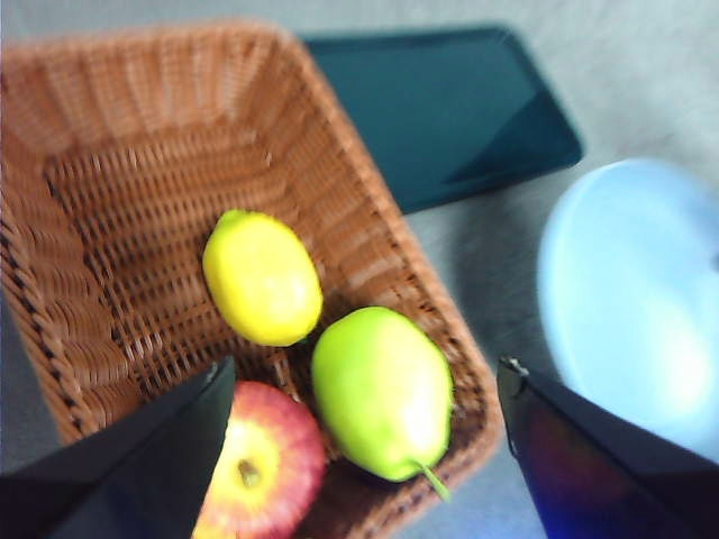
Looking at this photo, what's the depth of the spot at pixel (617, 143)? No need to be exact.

about 51 cm

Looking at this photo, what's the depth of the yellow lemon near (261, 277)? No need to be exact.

about 25 cm

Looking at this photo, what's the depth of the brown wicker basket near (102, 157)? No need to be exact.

about 30 cm

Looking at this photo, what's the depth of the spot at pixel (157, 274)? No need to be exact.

about 29 cm

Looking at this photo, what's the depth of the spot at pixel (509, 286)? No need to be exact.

about 39 cm

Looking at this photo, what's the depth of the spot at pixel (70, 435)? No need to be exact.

about 20 cm

